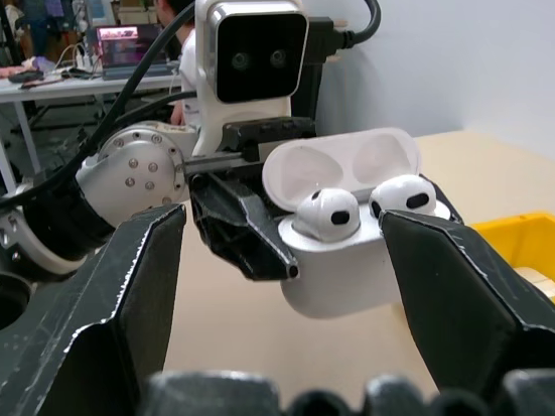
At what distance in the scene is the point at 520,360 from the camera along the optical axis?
62mm

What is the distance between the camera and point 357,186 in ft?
0.419

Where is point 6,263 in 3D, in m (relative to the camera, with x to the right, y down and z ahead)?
(-0.166, 0.034, 0.236)

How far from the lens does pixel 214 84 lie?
0.170 metres

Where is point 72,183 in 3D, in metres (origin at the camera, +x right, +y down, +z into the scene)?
(-0.121, -0.014, 0.229)

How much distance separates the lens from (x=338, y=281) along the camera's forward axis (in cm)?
12.2

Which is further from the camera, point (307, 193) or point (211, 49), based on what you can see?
point (211, 49)

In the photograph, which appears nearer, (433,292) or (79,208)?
(433,292)

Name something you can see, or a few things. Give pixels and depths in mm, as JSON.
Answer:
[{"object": "case", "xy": [342, 280], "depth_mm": 122}]

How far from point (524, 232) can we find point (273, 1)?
352 mm

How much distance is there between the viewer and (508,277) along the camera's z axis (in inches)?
2.66

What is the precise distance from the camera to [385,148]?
5.24 inches

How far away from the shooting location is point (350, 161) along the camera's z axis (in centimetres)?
13.1

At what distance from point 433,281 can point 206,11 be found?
13.8 centimetres

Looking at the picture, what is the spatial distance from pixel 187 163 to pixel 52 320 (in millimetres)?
112

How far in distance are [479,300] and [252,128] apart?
4.90 inches

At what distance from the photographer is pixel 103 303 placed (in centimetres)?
5.9

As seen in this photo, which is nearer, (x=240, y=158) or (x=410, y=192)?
(x=410, y=192)
